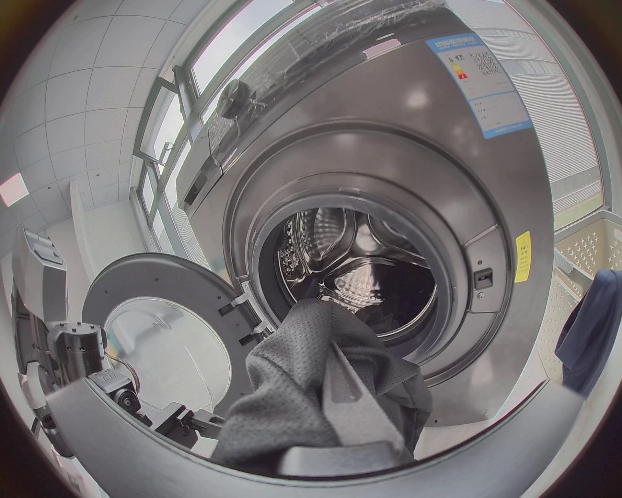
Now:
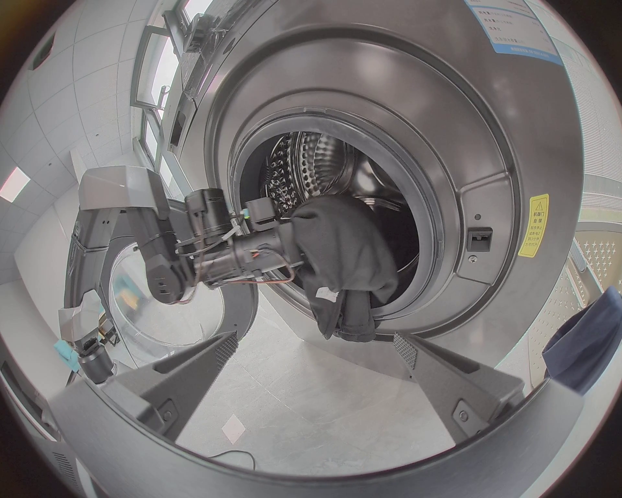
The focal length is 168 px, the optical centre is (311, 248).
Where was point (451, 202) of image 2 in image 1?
[458, 255]
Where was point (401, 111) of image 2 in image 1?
[418, 191]
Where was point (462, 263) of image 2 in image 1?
[473, 301]
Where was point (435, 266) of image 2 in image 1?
[452, 308]
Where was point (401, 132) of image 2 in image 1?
[418, 207]
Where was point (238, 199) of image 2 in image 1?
[257, 264]
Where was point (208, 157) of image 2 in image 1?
[227, 221]
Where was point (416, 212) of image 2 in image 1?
[433, 268]
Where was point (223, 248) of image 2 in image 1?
moved
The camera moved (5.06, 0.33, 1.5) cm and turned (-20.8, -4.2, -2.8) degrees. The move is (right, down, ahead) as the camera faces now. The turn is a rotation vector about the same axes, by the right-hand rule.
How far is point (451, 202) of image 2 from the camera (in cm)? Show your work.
Match in image 1: (458, 255)
Lens distortion: too large to triangulate
Depth by eye: about 10.6 cm
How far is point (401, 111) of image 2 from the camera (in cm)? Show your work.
Match in image 1: (418, 191)
Lens distortion: too large to triangulate
Depth by eye: about 8.9 cm
